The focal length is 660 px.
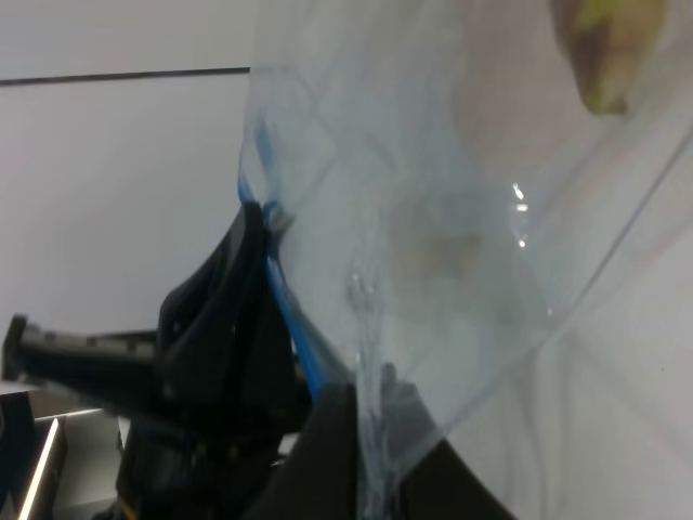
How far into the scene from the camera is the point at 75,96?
0.45 m

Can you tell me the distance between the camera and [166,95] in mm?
452

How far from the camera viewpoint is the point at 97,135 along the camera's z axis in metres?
0.46

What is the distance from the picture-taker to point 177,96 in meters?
0.45

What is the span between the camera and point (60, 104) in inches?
17.90

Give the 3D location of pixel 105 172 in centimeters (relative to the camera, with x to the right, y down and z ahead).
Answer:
(-17.4, -6.3, 47.6)

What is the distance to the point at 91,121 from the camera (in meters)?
0.46

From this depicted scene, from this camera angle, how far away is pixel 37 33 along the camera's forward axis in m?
0.43

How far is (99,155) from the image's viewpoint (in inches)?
18.47

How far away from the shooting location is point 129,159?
47.3cm

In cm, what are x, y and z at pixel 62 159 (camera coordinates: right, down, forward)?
(-20.1, -7.1, 46.8)
